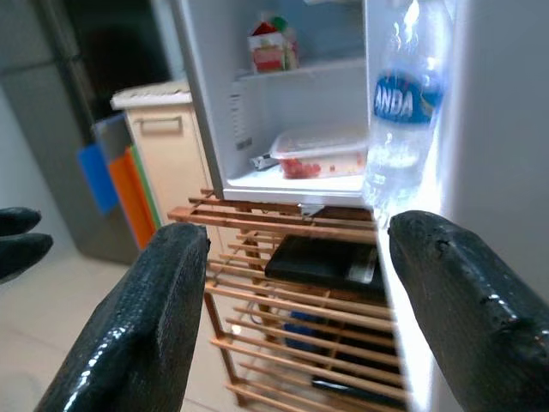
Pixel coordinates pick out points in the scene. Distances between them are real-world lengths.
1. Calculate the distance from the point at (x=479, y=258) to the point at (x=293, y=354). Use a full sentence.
Measured point to point, the point at (x=479, y=258) and the point at (x=293, y=354) are 85.2 cm apart.
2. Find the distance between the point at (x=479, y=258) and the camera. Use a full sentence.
In camera coordinates, the point at (x=479, y=258) has a depth of 6.9 cm.
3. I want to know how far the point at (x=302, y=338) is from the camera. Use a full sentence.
Seen from the camera, the point at (x=302, y=338) lies at a depth of 83.1 cm.
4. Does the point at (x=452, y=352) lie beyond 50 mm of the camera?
Yes.
